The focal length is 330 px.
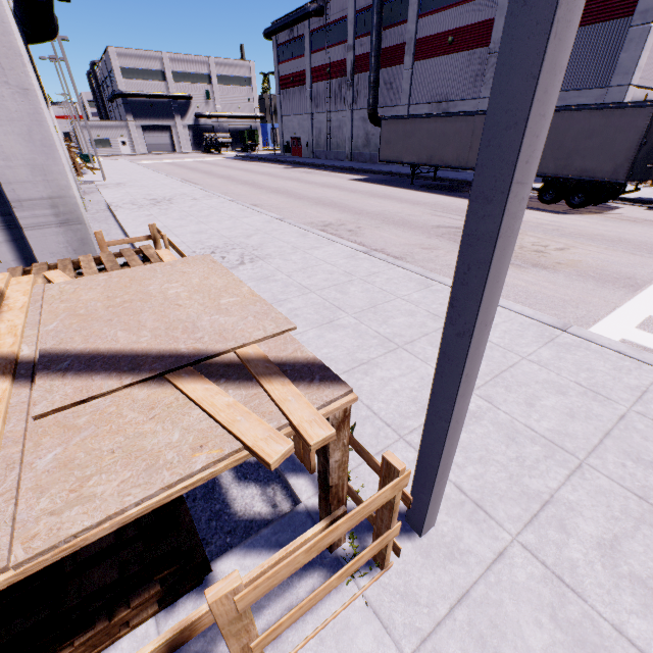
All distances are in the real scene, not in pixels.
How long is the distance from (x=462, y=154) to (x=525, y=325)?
17011mm

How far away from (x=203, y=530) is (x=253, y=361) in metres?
1.90

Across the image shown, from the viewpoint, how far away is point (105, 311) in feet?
8.34

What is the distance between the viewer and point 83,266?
4875mm

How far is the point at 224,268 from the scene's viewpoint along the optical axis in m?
3.32

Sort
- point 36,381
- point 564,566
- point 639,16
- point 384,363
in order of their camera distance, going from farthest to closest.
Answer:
point 639,16, point 384,363, point 564,566, point 36,381

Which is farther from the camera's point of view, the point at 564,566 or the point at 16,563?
the point at 564,566

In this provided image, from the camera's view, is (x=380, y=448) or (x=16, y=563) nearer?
(x=16, y=563)

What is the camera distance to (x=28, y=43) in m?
12.6

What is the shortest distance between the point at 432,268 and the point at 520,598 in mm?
7308

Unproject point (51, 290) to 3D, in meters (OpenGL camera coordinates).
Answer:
(-2.45, 0.32, -2.90)

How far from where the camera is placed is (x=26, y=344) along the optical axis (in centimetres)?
226

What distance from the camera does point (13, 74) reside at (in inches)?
189

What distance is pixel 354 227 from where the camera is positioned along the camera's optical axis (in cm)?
1249

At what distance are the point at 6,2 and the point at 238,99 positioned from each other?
73.9 meters

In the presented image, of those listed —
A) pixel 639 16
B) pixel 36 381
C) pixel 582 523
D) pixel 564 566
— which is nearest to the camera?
pixel 36 381

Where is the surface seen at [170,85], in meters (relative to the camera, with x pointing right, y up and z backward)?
(-27.60, 42.80, -57.91)

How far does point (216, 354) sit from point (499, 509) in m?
2.74

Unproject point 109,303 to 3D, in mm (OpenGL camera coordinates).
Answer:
(-1768, 187, -2662)

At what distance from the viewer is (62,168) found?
5.52m

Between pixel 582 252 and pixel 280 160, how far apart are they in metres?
39.0

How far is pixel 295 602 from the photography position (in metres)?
2.30

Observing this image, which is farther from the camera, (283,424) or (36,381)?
(36,381)
